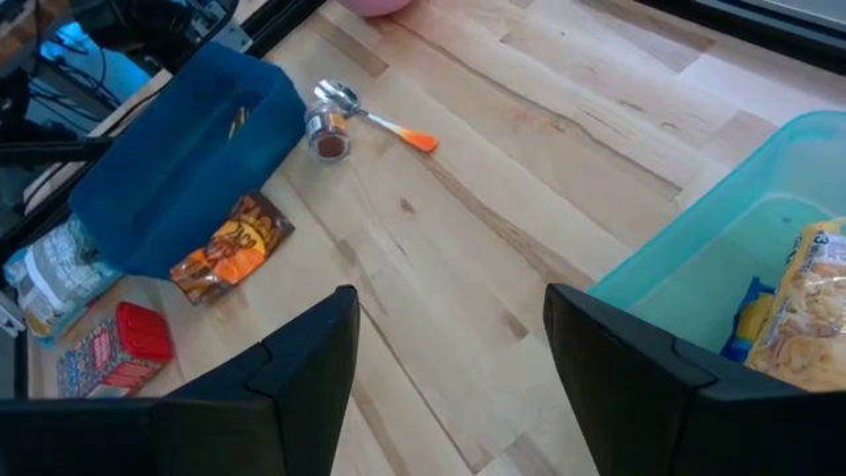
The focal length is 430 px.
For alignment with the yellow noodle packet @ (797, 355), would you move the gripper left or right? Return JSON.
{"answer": "right"}
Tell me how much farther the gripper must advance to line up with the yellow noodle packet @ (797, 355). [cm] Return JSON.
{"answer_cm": 5.3}
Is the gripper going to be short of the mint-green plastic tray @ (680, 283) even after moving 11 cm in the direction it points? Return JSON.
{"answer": true}
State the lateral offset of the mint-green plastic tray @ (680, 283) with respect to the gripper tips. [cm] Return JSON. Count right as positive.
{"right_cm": 15.2}
